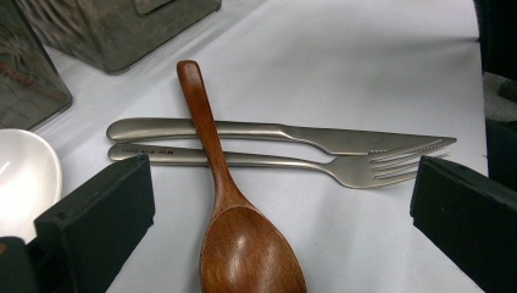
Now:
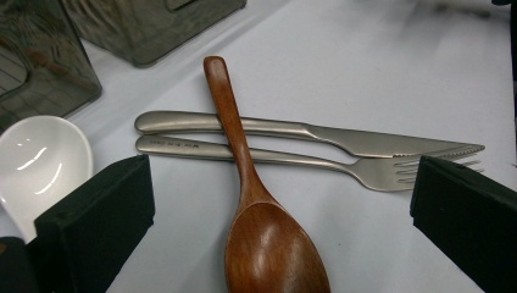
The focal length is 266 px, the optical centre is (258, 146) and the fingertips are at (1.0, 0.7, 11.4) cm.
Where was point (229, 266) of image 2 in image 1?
[205, 274]
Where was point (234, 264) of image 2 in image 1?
[210, 271]
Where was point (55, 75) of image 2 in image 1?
[20, 84]
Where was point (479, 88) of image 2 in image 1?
[451, 82]
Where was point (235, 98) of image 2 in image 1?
[210, 102]
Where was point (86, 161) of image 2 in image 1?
[54, 175]
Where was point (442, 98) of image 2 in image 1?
[415, 93]
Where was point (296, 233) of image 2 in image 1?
[273, 236]
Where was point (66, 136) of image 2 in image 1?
[32, 149]
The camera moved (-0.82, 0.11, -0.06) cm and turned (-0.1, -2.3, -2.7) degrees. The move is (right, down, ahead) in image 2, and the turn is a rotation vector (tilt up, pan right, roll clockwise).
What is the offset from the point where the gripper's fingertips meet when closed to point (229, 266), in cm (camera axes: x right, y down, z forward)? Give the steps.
Match in image 1: (205, 274)
Lens distortion: small
Without the rotation = (205, 274) rotated by (0.1, 2.3, 2.7) degrees = (210, 270)
Parallax in x = 210 - 229 = -19 px
Pixels from centre = 210 - 258 = -48 px
Depth = (focal length · move right - pixels from centre · move ahead) / parallax = (266 · (-0.82) - (-48) · (-0.06)) / (-19) = (-218.12 - 2.88) / (-19) = -221 / (-19) = 11.6 cm
Right of the camera = (x - centre x) · depth / focal length = (229 - 258) · 11.6 / 266 = -1.3 cm
Down from the camera = (y - centre y) · depth / focal length = (266 - 146) · 11.6 / 266 = 5.2 cm
Offset = (right, down, depth) - fingertips = (-1.3, 5.2, 11.6) - (1.0, 0.7, 11.4) = (-2.3, 4.5, 0.2) cm
Would the fingertips close on that exact spot? no
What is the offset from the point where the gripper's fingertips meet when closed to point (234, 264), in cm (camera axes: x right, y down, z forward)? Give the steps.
Match in image 1: (210, 271)
Lens distortion: small
Without the rotation = (210, 271) rotated by (0.1, 2.3, 2.7) degrees = (215, 267)
Parallax in x = 215 - 234 = -19 px
Pixels from centre = 215 - 258 = -43 px
Depth = (focal length · move right - pixels from centre · move ahead) / parallax = (266 · (-0.82) - (-43) · (-0.06)) / (-19) = (-218.12 - 2.58) / (-19) = -220.7 / (-19) = 11.6 cm
Right of the camera = (x - centre x) · depth / focal length = (234 - 258) · 11.6 / 266 = -1.0 cm
Down from the camera = (y - centre y) · depth / focal length = (264 - 146) · 11.6 / 266 = 5.1 cm
Offset = (right, down, depth) - fingertips = (-1.0, 5.1, 11.6) - (1.0, 0.7, 11.4) = (-2.0, 4.4, 0.2) cm
Would the fingertips close on that exact spot? no
